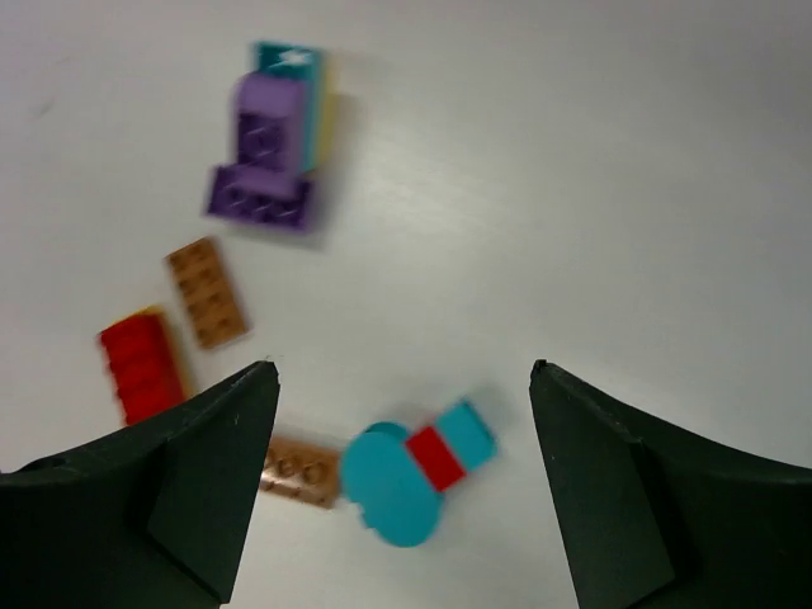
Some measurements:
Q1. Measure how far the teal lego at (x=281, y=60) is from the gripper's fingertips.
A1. 19.3cm

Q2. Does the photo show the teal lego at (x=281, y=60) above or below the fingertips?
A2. Above

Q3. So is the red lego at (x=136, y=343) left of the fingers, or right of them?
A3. Left

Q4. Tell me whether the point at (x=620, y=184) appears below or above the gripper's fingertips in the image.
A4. Above

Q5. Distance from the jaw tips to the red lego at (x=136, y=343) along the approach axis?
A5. 8.5cm

